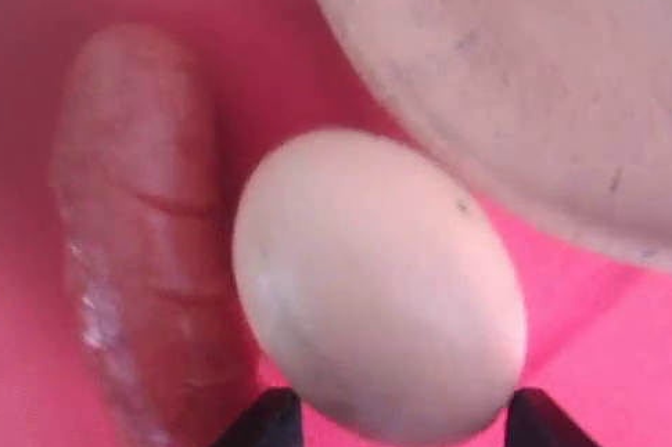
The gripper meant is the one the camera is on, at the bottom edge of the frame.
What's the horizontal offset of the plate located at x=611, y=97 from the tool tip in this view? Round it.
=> Right 0.03 meters
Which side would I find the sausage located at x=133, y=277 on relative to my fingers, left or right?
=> Left
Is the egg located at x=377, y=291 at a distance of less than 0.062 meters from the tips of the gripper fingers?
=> Yes
